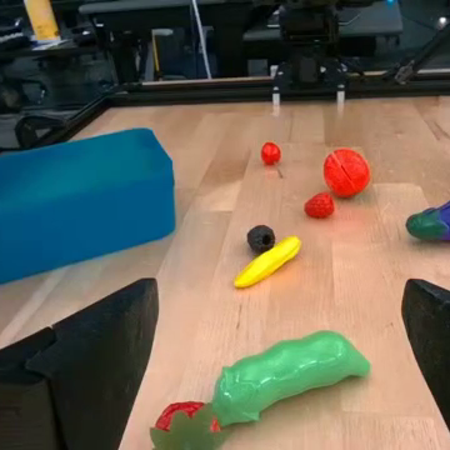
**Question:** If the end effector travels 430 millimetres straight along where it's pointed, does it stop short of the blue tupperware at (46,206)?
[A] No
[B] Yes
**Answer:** A

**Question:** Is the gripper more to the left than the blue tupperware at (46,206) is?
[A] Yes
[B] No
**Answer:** B

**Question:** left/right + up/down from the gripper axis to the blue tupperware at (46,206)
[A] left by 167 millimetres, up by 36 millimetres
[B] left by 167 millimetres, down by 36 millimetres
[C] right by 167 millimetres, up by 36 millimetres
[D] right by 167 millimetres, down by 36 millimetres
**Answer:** B

